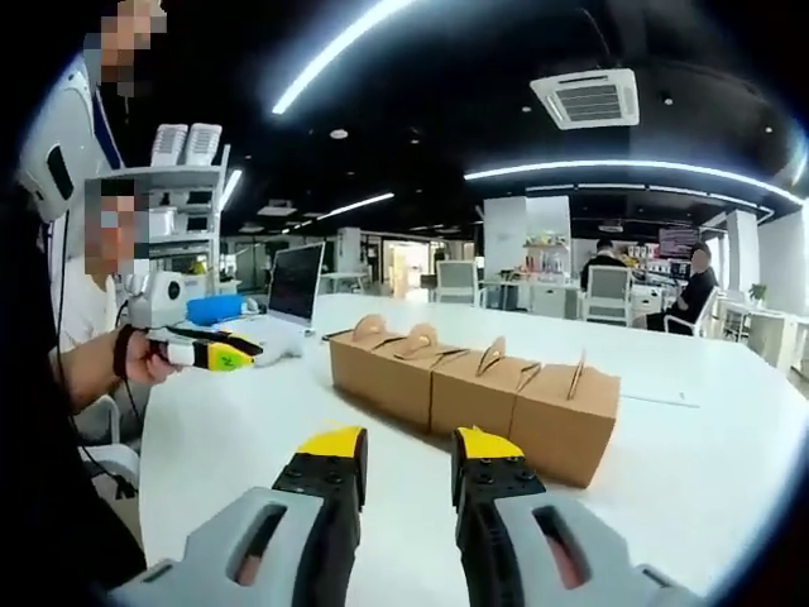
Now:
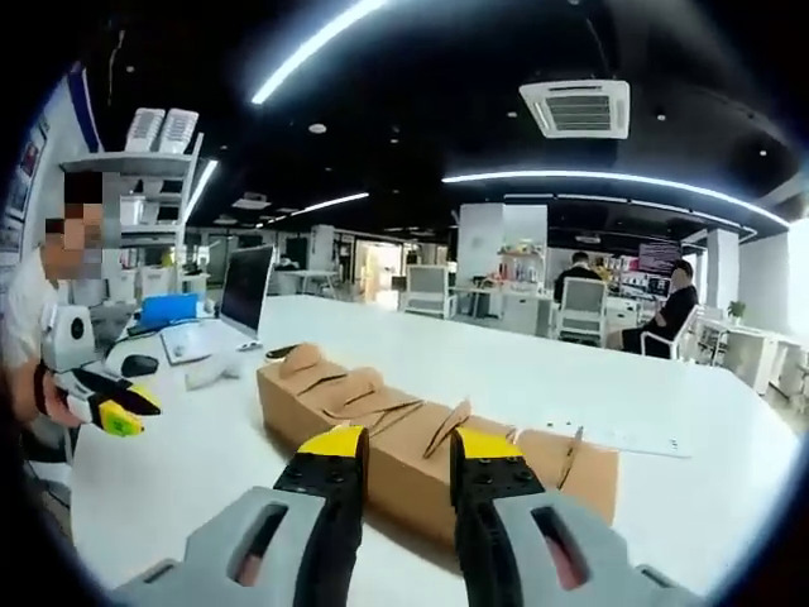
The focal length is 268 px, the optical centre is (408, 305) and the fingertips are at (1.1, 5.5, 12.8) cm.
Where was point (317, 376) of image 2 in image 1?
[382, 338]
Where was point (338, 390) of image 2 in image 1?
[401, 345]
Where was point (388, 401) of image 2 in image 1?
[444, 349]
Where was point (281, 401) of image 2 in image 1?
[354, 358]
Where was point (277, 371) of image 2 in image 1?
[348, 337]
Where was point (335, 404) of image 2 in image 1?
[404, 350]
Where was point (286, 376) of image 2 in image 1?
[357, 339]
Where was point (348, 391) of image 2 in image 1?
[412, 342]
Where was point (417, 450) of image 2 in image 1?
[471, 374]
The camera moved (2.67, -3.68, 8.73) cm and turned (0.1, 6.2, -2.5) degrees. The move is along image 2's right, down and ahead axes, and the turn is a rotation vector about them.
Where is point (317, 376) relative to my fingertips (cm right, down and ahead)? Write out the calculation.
Match in image 1: (382, 338)
Lens distortion: too large to triangulate
Estimated depth ≈ 29.4 cm
Right of the camera ≈ -10.6 cm
Down from the camera ≈ 8.3 cm
From the fingertips = (right, down, depth) - fingertips = (-10.6, 8.3, 29.4) - (1.1, 5.5, 12.8) = (-11.7, 2.8, 16.6) cm
Would the fingertips close on that exact spot? no
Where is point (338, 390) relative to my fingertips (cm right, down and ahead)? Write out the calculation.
Match in image 1: (401, 345)
Lens distortion: too large to triangulate
Estimated depth ≈ 26.4 cm
Right of the camera ≈ -7.4 cm
Down from the camera ≈ 8.9 cm
From the fingertips = (right, down, depth) - fingertips = (-7.4, 8.9, 26.4) - (1.1, 5.5, 12.8) = (-8.5, 3.4, 13.6) cm
Would the fingertips close on that exact spot? no
